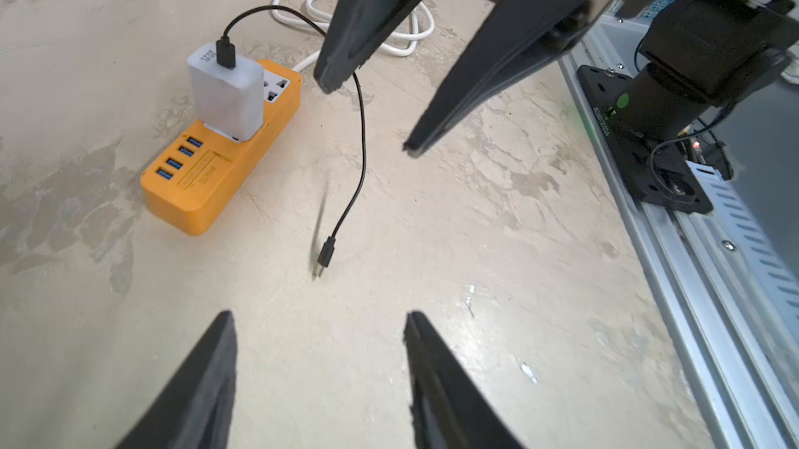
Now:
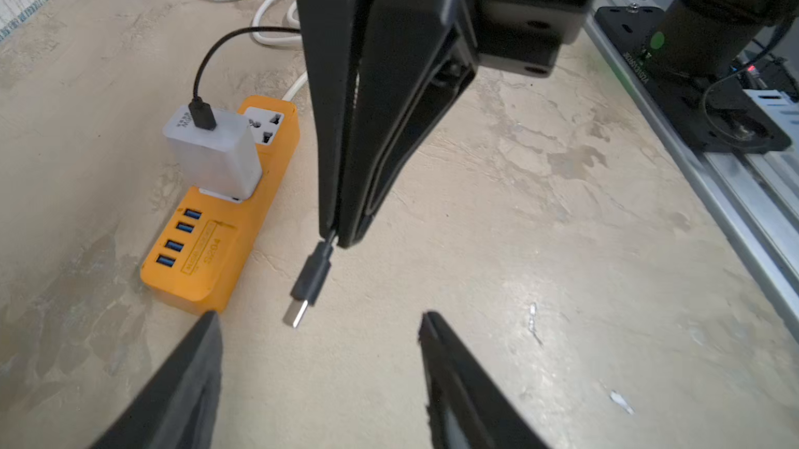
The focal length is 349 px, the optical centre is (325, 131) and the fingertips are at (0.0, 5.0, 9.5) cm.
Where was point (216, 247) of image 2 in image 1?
[211, 173]
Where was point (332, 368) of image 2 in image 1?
[293, 297]
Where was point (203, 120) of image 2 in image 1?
[226, 59]
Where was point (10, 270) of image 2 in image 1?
[14, 156]
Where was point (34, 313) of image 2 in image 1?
[31, 196]
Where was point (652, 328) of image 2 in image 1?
[567, 324]
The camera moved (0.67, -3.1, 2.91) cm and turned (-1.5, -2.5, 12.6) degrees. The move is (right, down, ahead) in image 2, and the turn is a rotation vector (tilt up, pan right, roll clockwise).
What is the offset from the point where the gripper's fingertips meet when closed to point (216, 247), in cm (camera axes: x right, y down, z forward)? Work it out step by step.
Match in image 1: (211, 173)
Lens distortion: small, but non-square pixels can throw off triangulation
Depth by eye ≈ 21.4 cm
Right of the camera ≈ -6.7 cm
Down from the camera ≈ 6.6 cm
Offset = (right, down, depth) − fingertips = (-6.7, 6.6, 21.4) − (0.0, 5.0, 9.5) = (-6.7, 1.6, 11.9) cm
Would the fingertips close on that exact spot? no
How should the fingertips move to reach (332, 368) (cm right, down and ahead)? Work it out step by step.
Match in image 1: (293, 297)
Lens distortion: small
With the camera's turn undone = (293, 297) rotated by (1.5, 2.5, -12.6) degrees = (344, 287)
Parallax in y = 287 − 368 = -81 px
Pixels from centre = 287 − 131 = 156 px
Depth = (focal length × move down − pixels from centre × move ahead) / parallax = (349 × (-3.1) − 156 × 2.91) / (-81) = (-1081.9 − 453.96) / (-81) = -1535.86 / (-81) = 19.0 cm
Right of the camera ≈ 0.4 cm
Down from the camera ≈ 12.2 cm
Offset = (right, down, depth) − fingertips = (0.4, 12.2, 19.0) − (0.0, 5.0, 9.5) = (0.4, 7.2, 9.5) cm
Would the fingertips close on that exact spot? no
